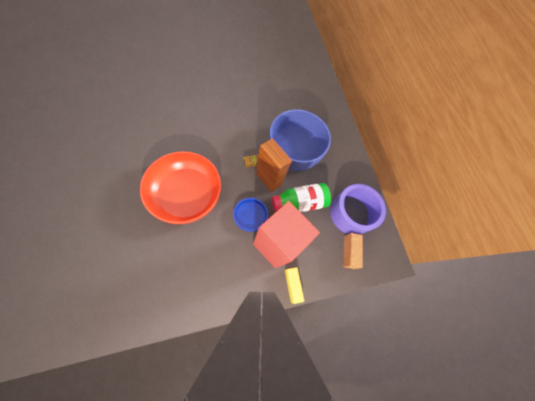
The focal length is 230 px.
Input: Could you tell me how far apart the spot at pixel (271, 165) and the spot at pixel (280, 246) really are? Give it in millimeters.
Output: 161 millimeters
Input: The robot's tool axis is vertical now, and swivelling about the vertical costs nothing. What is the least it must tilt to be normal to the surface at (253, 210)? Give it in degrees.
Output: 0 degrees
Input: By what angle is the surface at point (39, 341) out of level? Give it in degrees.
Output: 0 degrees
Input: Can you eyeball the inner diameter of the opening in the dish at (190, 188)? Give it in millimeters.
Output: 139 millimeters
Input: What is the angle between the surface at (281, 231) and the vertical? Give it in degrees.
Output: 90 degrees
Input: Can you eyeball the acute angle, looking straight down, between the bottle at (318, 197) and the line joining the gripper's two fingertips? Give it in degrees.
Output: 14 degrees
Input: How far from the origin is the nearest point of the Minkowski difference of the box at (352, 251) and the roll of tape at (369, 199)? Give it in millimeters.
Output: 6 millimeters
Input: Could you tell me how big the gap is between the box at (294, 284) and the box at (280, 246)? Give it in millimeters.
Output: 15 millimeters
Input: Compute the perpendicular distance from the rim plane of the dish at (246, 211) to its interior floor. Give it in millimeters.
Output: 10 millimeters
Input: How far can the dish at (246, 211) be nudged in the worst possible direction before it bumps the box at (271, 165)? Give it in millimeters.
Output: 33 millimeters
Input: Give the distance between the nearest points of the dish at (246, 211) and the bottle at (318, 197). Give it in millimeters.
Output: 12 millimeters
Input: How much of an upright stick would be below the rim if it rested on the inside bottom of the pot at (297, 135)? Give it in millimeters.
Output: 44 millimeters
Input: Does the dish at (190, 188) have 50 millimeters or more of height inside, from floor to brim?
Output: no
